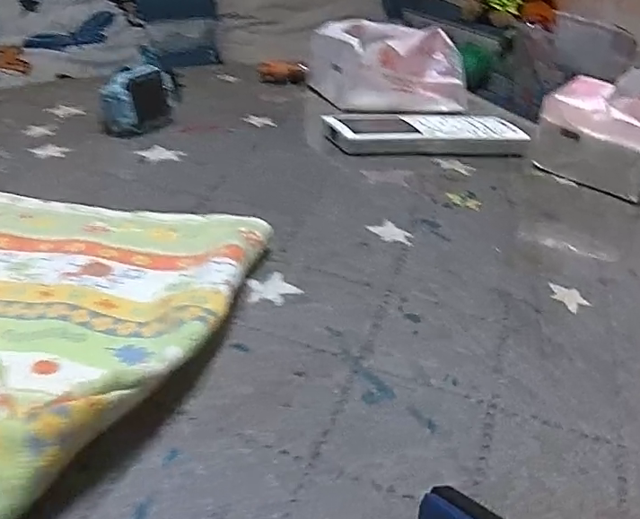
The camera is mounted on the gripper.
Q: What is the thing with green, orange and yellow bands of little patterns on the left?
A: It looks like a piece of colorful patterned fabric, perhaps a small blanket or cushion.
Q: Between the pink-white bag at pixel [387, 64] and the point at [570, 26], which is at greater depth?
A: The point at [570, 26].
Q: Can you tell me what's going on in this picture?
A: A gray surface printed with white stars holds a colorful patterned cloth item in front, with pink-and-white packages, a flat white box and a small blue object farther back.
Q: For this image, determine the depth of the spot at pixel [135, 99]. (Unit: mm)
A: 427 mm.
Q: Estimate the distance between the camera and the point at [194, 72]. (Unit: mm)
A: 605 mm.
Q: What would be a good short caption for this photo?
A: Assorted items on a star-patterned gray surface
